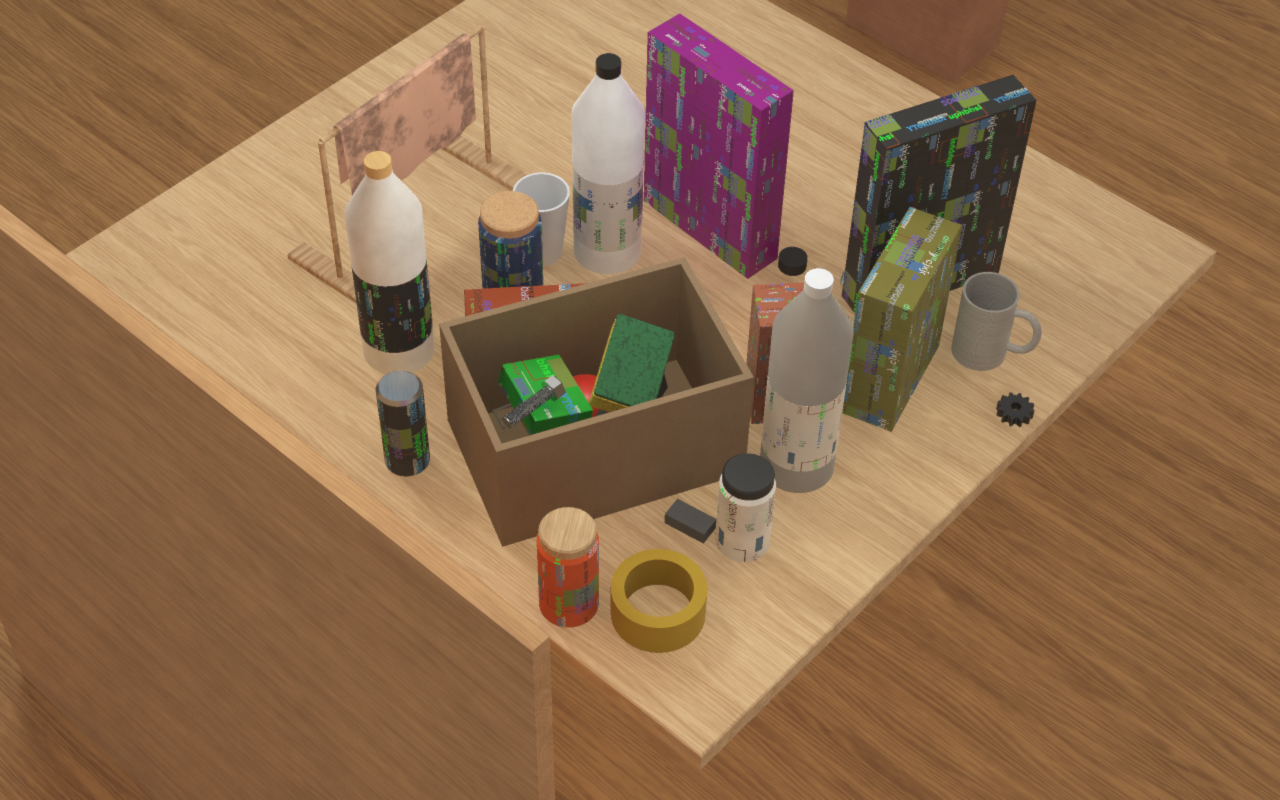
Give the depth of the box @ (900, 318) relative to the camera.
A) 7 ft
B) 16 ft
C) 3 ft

A)

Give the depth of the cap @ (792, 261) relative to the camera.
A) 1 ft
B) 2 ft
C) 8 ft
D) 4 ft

C)

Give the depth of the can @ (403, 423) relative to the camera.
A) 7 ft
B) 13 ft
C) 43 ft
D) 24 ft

A)

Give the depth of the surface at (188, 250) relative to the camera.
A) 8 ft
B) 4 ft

A)

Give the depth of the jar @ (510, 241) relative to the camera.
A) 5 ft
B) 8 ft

B)

